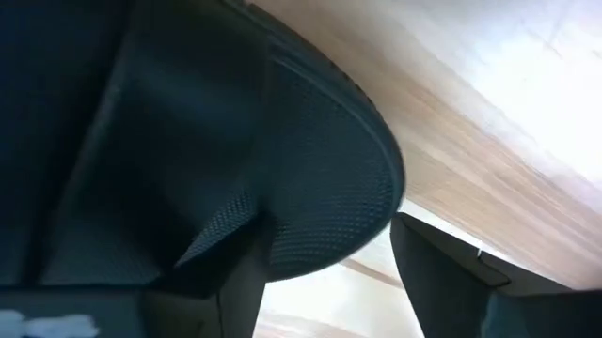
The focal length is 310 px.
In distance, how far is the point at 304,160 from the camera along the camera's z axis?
90 mm

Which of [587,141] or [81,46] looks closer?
[81,46]

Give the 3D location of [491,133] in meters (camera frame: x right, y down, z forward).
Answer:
(0.059, -0.011, 0.094)

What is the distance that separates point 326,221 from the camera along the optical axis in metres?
0.105

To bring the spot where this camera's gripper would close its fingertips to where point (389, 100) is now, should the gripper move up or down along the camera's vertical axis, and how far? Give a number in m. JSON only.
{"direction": "up", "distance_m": 0.038}

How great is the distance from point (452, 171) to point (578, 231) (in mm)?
69

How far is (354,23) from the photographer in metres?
0.074

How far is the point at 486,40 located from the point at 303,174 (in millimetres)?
61

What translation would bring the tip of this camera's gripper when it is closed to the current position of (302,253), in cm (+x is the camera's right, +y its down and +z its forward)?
(-1.0, 1.3, 0.4)

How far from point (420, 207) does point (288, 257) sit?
0.171ft

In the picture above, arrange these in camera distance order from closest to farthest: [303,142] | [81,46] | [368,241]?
[81,46] → [303,142] → [368,241]

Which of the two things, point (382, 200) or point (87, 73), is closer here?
point (87, 73)

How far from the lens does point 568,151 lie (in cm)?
10.0

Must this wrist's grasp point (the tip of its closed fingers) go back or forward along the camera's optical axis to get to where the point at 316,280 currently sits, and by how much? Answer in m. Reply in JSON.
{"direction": "forward", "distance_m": 0.023}

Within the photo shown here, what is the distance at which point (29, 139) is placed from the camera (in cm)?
7.3

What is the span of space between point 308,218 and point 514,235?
8.6 centimetres

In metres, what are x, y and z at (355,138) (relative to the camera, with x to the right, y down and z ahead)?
(0.015, -0.009, 0.086)

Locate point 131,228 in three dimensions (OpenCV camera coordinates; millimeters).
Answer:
(-51, 18, 91)

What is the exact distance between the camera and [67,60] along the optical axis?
0.067 meters

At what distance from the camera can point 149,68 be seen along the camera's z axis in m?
0.070

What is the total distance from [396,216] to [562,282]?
106 millimetres

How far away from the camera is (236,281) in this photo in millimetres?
68

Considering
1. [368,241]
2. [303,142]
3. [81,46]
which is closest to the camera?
[81,46]

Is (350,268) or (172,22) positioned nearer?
(172,22)

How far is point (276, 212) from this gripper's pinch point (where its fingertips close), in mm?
21

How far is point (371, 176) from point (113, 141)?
0.237ft

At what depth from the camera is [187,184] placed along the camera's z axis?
89 millimetres
